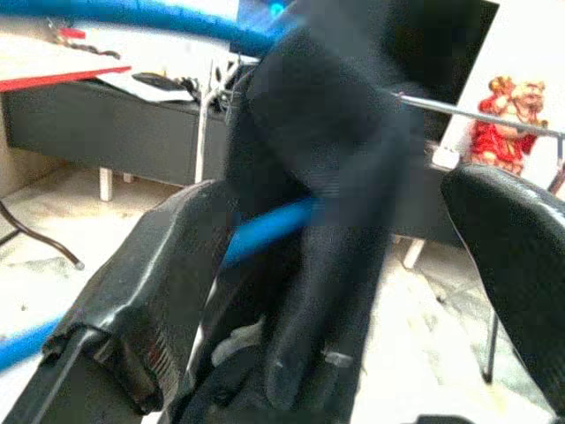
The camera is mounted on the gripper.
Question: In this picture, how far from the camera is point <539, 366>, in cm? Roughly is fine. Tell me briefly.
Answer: The z-distance from the camera to point <539, 366> is 7 centimetres.

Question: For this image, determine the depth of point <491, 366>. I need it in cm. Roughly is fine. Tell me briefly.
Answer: Point <491, 366> appears at a camera distance of 110 centimetres.

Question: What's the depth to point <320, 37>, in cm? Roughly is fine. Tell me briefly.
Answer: The depth of point <320, 37> is 10 centimetres.

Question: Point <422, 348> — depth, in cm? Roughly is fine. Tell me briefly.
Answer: Measured from the camera, point <422, 348> is 115 centimetres away.

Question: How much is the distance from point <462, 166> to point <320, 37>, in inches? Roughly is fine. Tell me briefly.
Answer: The estimated distance from point <320, 37> to point <462, 166> is 2 inches.

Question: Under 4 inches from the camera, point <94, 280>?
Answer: yes

